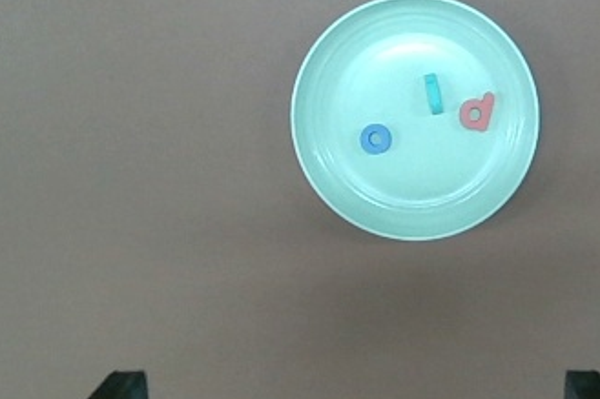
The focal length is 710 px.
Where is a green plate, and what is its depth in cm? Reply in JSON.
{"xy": [411, 172], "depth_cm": 58.5}
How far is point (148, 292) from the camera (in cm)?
61.5
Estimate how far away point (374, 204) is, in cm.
58.1
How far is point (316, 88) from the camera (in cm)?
57.3
